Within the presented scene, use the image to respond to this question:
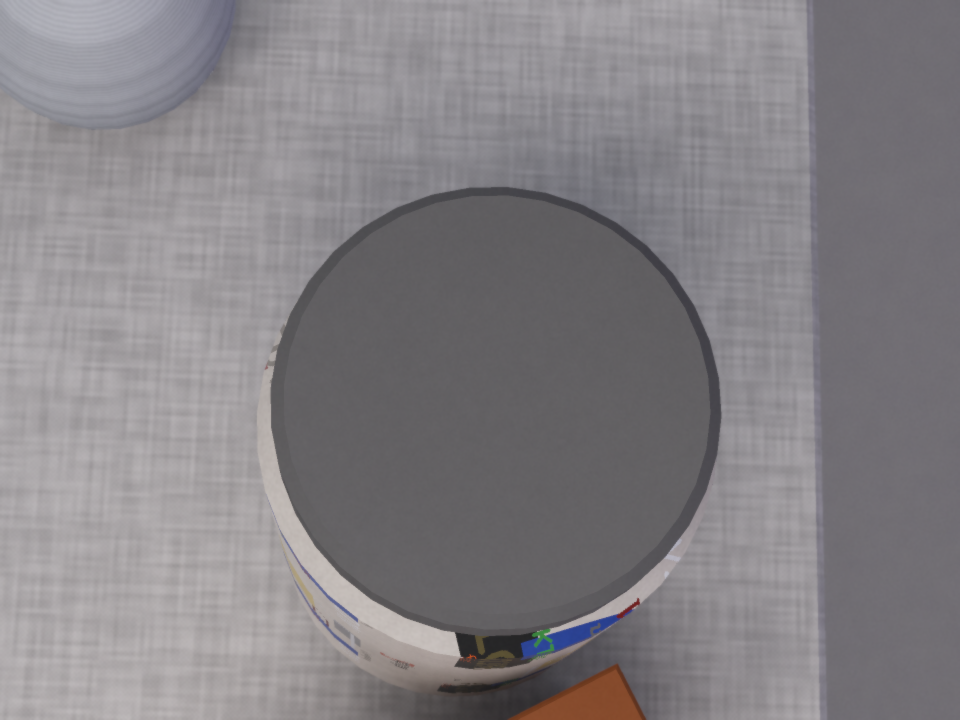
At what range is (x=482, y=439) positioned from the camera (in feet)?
0.909

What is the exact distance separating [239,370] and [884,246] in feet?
3.471

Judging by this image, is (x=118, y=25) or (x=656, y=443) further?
(x=118, y=25)

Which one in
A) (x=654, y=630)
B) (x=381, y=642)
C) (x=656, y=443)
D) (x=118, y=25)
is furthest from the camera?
(x=654, y=630)

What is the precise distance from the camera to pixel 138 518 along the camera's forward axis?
0.402 m

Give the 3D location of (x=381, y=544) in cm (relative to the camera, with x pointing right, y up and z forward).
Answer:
(-1.4, -2.6, 27.3)

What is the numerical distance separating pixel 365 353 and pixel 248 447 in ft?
0.438

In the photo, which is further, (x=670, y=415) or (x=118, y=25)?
(x=118, y=25)

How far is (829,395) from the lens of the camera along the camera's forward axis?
1.377 metres

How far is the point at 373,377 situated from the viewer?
0.913 ft

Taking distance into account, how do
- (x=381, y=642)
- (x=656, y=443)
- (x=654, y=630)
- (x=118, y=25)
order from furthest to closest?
1. (x=654, y=630)
2. (x=118, y=25)
3. (x=381, y=642)
4. (x=656, y=443)

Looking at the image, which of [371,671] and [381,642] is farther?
[371,671]

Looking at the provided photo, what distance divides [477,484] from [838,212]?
3.842 ft

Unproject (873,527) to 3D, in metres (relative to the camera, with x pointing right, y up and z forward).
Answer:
(0.279, -0.119, 1.358)

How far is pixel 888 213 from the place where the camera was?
1.412m

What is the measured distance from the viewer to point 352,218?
0.420m

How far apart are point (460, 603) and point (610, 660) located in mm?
136

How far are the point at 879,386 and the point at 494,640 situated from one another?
1.130 m

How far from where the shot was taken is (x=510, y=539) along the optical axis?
274 mm

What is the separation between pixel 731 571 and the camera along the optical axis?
40.7 cm

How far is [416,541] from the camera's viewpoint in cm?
27.3

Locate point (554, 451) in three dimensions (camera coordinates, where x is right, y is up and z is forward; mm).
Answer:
(11, -13, 277)

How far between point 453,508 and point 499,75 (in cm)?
17.7
